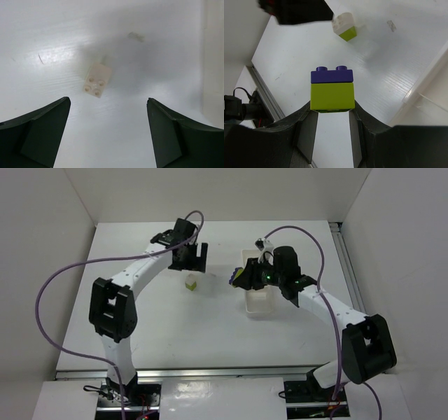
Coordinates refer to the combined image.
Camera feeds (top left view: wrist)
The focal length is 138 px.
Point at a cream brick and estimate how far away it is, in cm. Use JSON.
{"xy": [97, 81], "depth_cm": 20.5}
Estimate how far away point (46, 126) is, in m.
0.10
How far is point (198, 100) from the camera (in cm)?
30.0
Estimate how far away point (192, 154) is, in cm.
6.4
